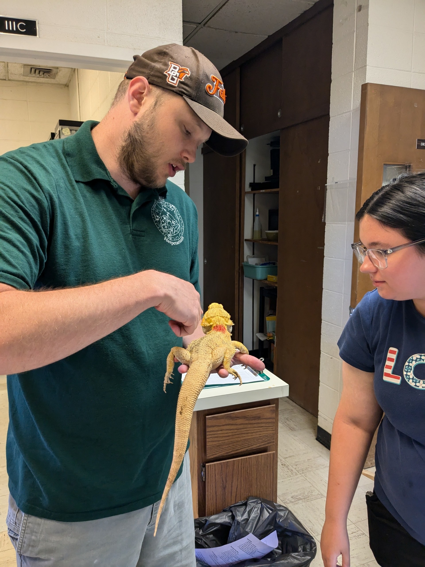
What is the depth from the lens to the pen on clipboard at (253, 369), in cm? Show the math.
Edge pixels: (249, 357), (264, 366)
Actual size parallel to the image plane ≈ 9.1 cm
Size in pixels = √((264 - 249)² + (366 - 357)²) = 17 px
Focal length ≈ 390 px
Depth = focal length · actual size / size in pixels = 390 · 9.1 / 17 = 208.8 cm
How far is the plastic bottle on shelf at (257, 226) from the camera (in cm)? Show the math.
Edge pixels: (257, 208), (257, 239)
Actual size parallel to the image plane ≈ 36.6 cm
Size in pixels = 239 - 208 = 31 px
Depth = focal length · actual size / size in pixels = 390 · 36.6 / 31 = 460.5 cm
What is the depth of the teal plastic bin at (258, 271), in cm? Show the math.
Edge pixels: (243, 271), (277, 271)
Actual size parallel to the image plane ≈ 37.8 cm
Size in pixels = 277 - 243 = 34 px
Depth = focal length · actual size / size in pixels = 390 · 37.8 / 34 = 433.6 cm
